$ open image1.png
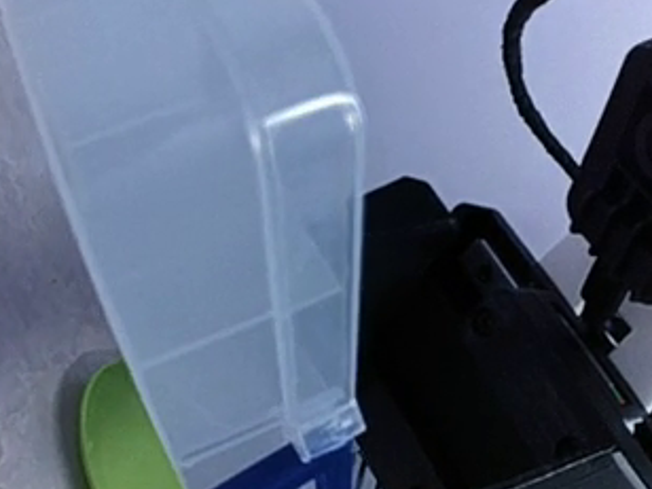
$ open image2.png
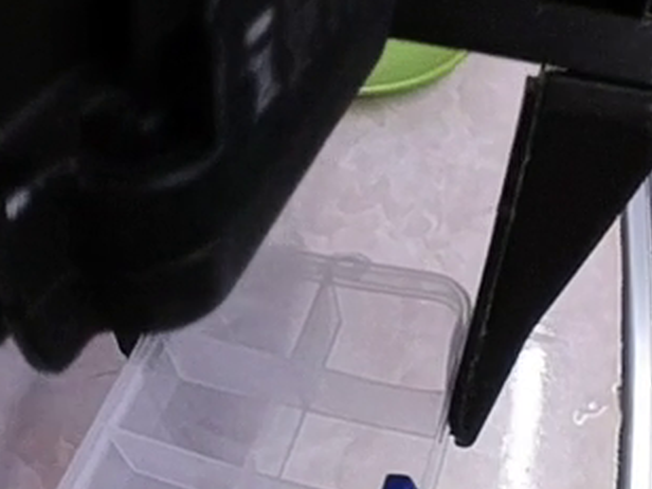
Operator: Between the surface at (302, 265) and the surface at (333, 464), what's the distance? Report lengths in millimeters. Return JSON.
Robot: {"answer_mm": 76}
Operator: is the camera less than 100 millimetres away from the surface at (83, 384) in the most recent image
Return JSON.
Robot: {"answer": false}
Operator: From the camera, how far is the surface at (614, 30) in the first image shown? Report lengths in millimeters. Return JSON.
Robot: {"answer_mm": 664}
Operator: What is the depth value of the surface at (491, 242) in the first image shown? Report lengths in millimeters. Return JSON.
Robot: {"answer_mm": 205}
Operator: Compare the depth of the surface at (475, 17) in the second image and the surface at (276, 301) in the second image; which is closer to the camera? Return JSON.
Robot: {"answer": "surface at (475, 17) in the second image"}
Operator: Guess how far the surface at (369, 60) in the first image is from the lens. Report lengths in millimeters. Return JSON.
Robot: {"answer_mm": 709}
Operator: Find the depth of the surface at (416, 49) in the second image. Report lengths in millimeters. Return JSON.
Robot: {"answer_mm": 344}
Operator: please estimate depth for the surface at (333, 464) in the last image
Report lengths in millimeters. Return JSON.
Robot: {"answer_mm": 249}
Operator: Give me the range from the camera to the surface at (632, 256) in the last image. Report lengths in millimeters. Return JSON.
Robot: {"answer_mm": 304}
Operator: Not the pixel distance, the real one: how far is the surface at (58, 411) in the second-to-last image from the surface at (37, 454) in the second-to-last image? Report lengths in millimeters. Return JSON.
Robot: {"answer_mm": 36}
